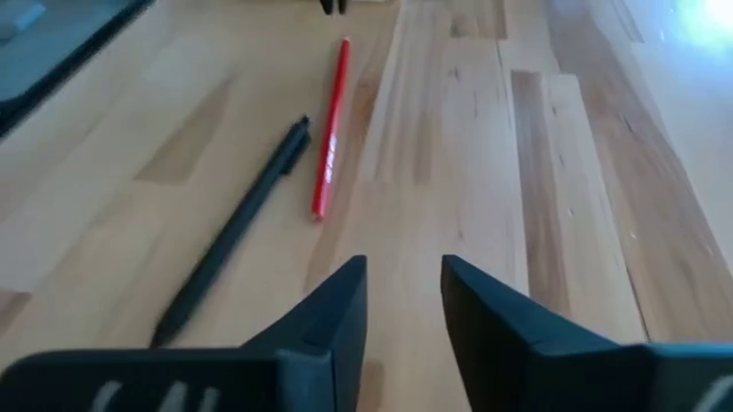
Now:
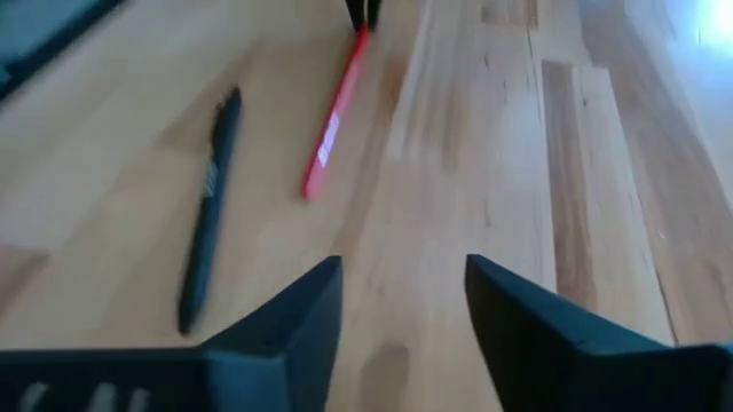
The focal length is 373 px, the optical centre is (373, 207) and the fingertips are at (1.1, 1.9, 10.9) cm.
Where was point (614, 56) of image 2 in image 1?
[582, 60]
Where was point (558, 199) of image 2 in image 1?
[529, 207]
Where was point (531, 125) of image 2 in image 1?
[502, 135]
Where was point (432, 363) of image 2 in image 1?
[408, 379]
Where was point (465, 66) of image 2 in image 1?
[436, 83]
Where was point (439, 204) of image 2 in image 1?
[411, 219]
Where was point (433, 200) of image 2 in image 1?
[406, 216]
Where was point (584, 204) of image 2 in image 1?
[556, 211]
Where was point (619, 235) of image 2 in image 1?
[590, 238]
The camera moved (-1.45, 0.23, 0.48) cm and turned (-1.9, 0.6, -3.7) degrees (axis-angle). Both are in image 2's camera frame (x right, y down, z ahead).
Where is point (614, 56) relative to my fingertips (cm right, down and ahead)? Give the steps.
Match in image 1: (582, 60)
Lens distortion: small
Corrected for the turn = (582, 60) rotated by (1.9, -0.6, 3.7) degrees = (589, 60)
Disparity in x = 589 − 614 = -25 px
Pixels from centre = 589 − 373 = 216 px
Depth = (focal length × move right − pixels from centre × move ahead) / disparity = (373 × (-1.45) − 216 × 0.48) / (-25) = (-540.85 − 103.68) / (-25) = -644.53 / (-25) = 25.8 cm
Right of the camera ≈ 16.9 cm
Down from the camera ≈ -10.6 cm
Offset = (right, down, depth) − fingertips = (16.9, -10.6, 25.8) − (1.1, 1.9, 10.9) = (15.8, -12.5, 14.9) cm
Would the fingertips close on that exact spot? no
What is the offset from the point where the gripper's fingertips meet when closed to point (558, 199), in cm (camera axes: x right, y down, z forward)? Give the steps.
Match in image 1: (529, 207)
Lens distortion: small
Corrected for the turn = (529, 207) rotated by (1.9, -0.6, 3.7) degrees = (525, 205)
Disparity in x = 525 − 558 = -33 px
Pixels from centre = 525 − 373 = 152 px
Depth = (focal length × move right − pixels from centre × move ahead) / disparity = (373 × (-1.45) − 152 × 0.48) / (-33) = (-540.85 − 72.96) / (-33) = -613.81 / (-33) = 18.6 cm
Right of the camera = (x − centre x) × depth / focal length = (558 − 373) × 18.6 / 373 = 9.2 cm
Down from the camera = (y − centre y) × depth / focal length = (199 − 207) × 18.6 / 373 = -0.4 cm
Offset = (right, down, depth) − fingertips = (9.2, -0.4, 18.6) − (1.1, 1.9, 10.9) = (8.1, -2.3, 7.7) cm
Would the fingertips close on that exact spot? no
